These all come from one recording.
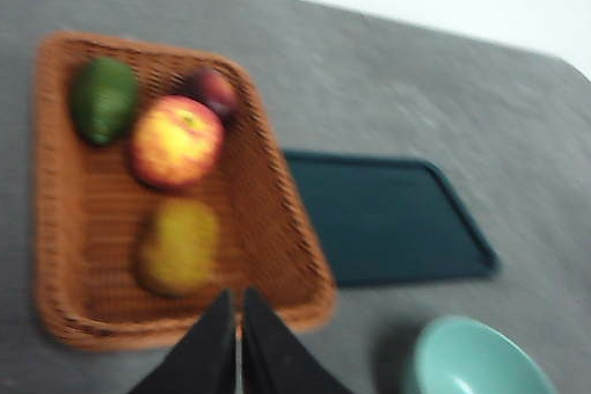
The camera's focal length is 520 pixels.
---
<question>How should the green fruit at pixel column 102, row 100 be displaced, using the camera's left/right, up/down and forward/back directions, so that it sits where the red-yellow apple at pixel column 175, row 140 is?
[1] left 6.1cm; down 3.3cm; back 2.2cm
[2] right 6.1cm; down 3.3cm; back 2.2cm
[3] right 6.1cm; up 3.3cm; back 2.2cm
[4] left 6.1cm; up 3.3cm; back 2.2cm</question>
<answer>2</answer>
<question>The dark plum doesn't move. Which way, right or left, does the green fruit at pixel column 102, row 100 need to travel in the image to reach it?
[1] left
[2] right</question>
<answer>2</answer>
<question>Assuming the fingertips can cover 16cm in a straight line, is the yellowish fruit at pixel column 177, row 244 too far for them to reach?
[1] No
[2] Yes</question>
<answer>2</answer>
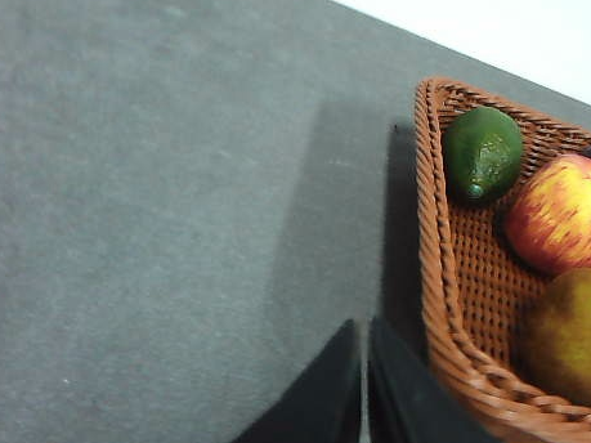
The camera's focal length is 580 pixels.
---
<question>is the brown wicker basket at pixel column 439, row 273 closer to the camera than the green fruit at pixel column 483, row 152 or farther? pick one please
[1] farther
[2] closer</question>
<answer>2</answer>
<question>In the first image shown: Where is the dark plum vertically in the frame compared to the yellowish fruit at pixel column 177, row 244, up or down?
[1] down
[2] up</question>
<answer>2</answer>
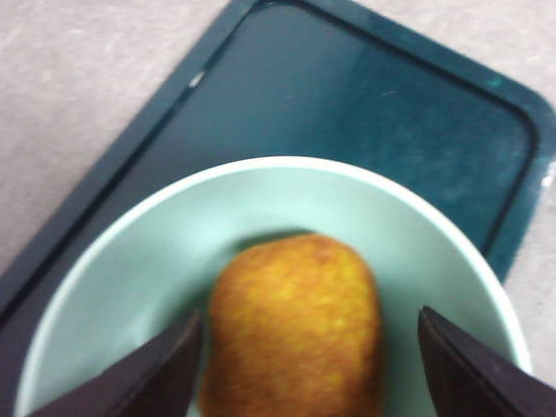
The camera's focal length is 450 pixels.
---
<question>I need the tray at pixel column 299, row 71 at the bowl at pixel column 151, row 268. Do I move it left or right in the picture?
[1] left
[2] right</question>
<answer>1</answer>
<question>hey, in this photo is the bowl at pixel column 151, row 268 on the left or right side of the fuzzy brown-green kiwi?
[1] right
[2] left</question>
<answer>2</answer>
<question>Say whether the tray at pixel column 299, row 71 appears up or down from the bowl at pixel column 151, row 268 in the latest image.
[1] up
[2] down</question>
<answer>1</answer>
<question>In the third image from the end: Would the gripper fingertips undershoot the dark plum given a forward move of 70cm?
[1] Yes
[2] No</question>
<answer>2</answer>
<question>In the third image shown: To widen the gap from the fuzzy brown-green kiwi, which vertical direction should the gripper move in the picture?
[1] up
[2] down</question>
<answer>1</answer>
